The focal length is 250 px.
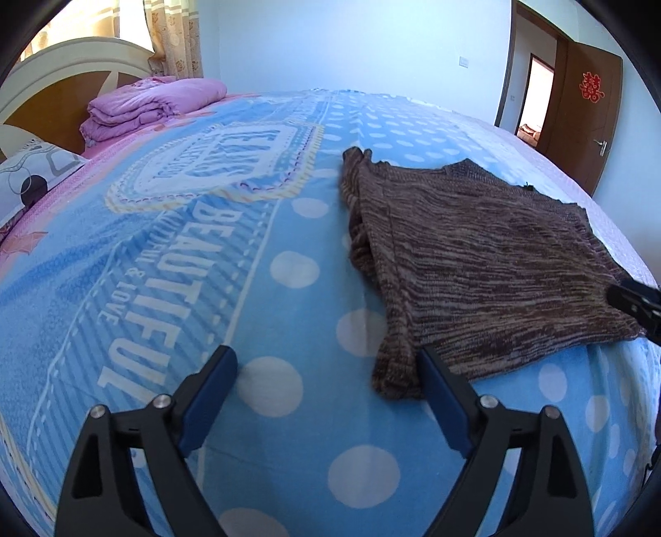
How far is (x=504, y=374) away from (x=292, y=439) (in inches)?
4.72

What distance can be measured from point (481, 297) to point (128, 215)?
1.045 feet

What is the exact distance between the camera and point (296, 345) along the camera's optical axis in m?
0.121

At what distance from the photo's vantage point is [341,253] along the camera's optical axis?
0.546ft

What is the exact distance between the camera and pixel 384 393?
0.103 metres

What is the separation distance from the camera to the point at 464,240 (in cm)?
17.1

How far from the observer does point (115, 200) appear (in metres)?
0.220

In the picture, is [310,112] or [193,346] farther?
[310,112]

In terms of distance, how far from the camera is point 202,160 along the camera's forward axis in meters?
0.290

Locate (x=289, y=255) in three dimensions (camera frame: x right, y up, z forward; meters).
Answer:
(-0.022, 0.017, 0.163)

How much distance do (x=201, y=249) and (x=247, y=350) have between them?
0.290 feet

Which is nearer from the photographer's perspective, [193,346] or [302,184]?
[193,346]

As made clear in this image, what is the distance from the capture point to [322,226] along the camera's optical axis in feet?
0.609

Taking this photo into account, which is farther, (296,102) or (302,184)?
(296,102)

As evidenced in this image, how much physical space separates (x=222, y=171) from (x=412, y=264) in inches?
9.30

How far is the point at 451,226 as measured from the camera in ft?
0.589

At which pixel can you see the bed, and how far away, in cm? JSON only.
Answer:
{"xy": [207, 289], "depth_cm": 14.0}

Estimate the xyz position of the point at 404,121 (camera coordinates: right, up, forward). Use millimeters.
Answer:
(197, 387, 500)
